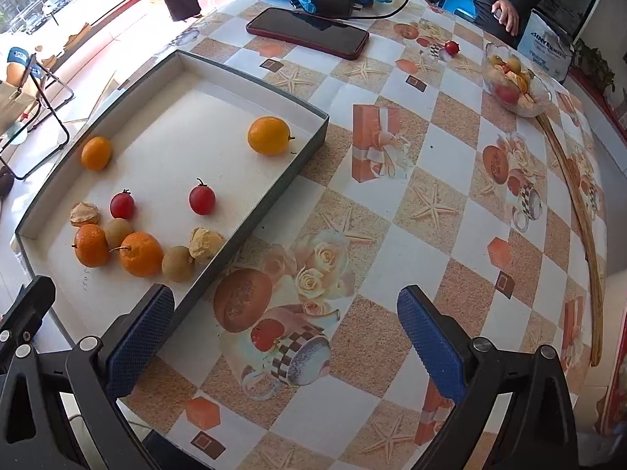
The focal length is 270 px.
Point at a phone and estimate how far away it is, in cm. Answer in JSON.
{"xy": [295, 26], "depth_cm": 30.8}
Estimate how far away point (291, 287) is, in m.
0.20
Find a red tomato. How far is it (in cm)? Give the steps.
Pixel: (202, 199)
Edges: (195, 212), (208, 187)
Size in the image = √((208 − 195)² + (212 − 187)²) = 28 px
True size ≈ 2.3 cm
Depth = focal length × true size ÷ size in the image = 270 × 2.3 ÷ 28 = 22.2 cm
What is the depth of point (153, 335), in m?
0.09
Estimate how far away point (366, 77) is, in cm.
27.7
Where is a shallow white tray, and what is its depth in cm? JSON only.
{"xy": [178, 127], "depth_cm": 25.5}
